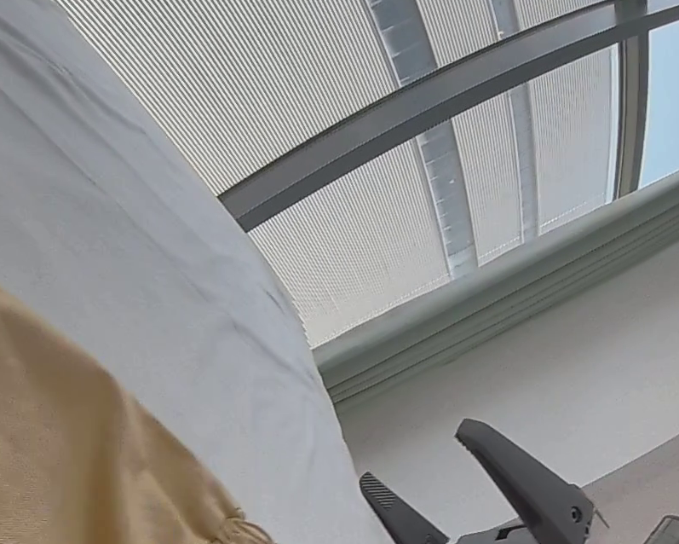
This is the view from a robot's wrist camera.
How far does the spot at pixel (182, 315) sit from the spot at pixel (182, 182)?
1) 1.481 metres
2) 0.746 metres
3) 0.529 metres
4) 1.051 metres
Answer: 3
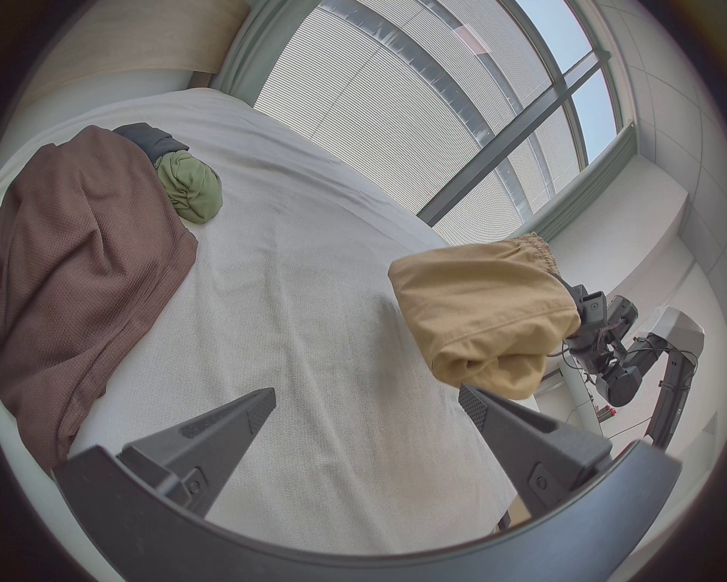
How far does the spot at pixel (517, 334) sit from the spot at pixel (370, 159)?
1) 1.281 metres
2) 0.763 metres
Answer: 1
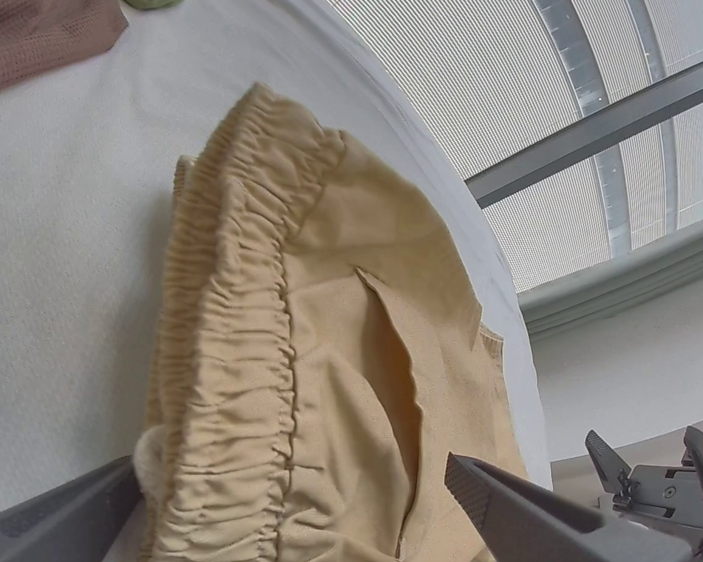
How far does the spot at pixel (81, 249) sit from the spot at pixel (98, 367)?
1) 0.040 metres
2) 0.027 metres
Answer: 1
